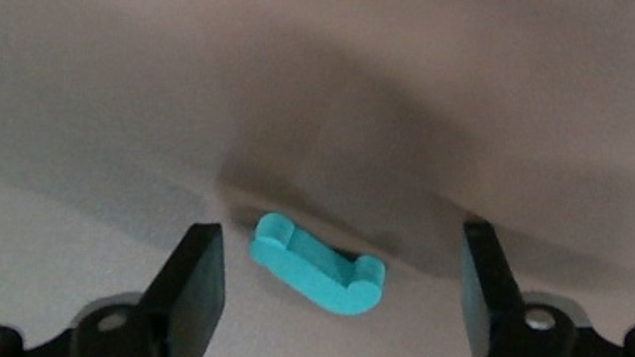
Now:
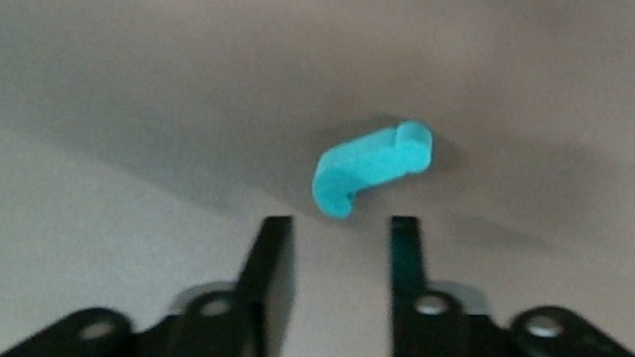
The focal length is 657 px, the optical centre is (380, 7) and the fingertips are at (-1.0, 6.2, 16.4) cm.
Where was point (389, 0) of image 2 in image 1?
[362, 2]
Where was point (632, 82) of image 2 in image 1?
[630, 88]
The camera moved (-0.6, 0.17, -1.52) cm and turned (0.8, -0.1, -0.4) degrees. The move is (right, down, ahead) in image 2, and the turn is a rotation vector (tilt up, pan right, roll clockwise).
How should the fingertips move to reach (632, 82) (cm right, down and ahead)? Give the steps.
Match in image 1: (630, 88)
Lens distortion: small
Without the rotation = (630, 88) rotated by (-0.8, 0.1, 0.4) degrees = (631, 99)
Shift in y = 99 − 82 = 17 px
Pixels from centre = 99 − 7 = 92 px
Depth = (focal length × move down − pixels from centre × move ahead) / shift = (657 × 0.17 − 92 × (-1.52)) / 17 = (111.69 − (-139.84)) / 17 = 251.53 / 17 = 14.8 cm
Right of the camera = (x − centre x) × depth / focal length = (632 − 380) × 14.8 / 657 = 5.7 cm
Down from the camera = (y − centre y) × depth / focal length = (82 − 7) × 14.8 / 657 = 1.7 cm
Offset = (right, down, depth) − fingertips = (5.7, 1.7, 14.8) − (-1.0, 6.2, 16.4) = (6.7, -4.5, -1.6) cm
Is that point where the fingertips would close? no
